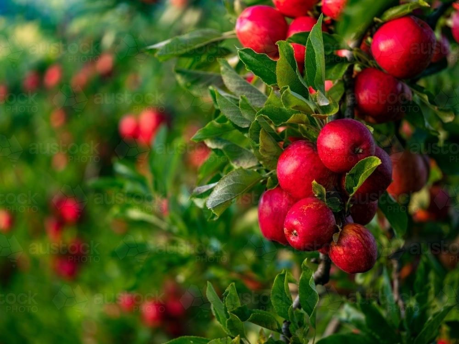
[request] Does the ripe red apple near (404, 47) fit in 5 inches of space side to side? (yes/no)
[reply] yes
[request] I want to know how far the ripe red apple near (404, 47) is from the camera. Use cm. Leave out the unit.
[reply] 79.9
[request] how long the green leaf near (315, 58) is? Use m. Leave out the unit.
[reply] 0.096
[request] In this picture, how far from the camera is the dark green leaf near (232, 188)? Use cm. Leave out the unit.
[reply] 78.1
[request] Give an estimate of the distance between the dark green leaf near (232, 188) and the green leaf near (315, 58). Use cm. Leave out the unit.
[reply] 17.1
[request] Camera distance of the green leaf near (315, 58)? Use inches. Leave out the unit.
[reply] 29.0
